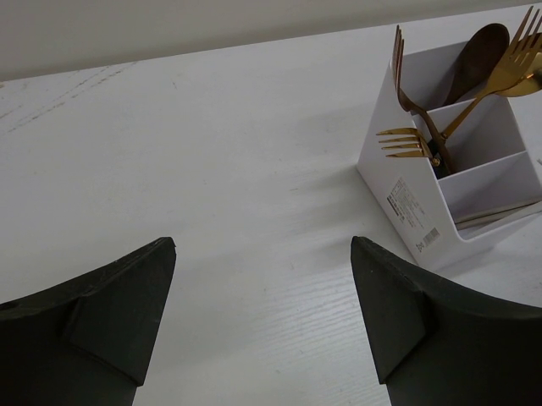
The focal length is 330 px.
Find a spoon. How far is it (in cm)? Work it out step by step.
Pixel: (484, 50)
Opposite edges: (458, 55), (489, 75)
Apparent size = √((489 − 458)² + (75 − 55)²) = 37 px
Real size ≈ 3.3 cm
Depth = focal length × real size / apparent size = 330 × 3.3 / 37 = 29.4 cm
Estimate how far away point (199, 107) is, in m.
0.421
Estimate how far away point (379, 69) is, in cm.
47.0
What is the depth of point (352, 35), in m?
0.513
